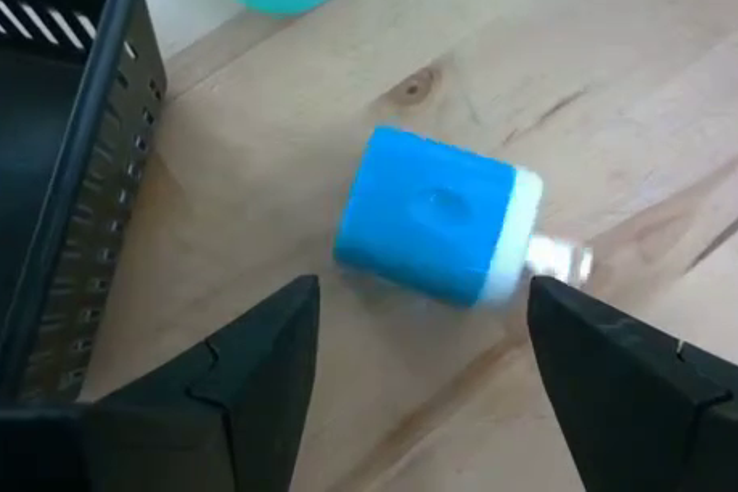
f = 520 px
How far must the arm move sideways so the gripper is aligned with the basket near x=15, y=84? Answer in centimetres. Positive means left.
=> 14.0
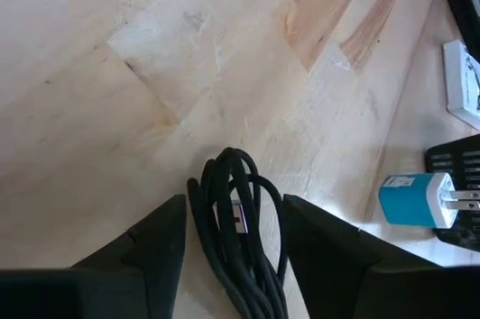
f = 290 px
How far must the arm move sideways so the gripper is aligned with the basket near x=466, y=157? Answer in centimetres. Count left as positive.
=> -20.7
